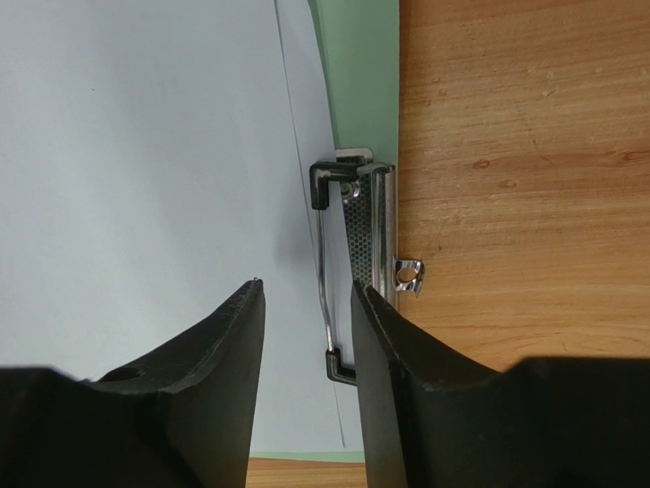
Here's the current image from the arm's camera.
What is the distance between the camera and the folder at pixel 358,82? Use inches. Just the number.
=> 5.3
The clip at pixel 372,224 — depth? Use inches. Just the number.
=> 5.9
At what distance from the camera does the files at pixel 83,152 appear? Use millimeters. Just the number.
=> 151
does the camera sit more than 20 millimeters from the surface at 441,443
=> Yep.
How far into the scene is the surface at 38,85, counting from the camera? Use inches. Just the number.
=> 5.5
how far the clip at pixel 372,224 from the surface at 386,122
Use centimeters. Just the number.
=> 3.3
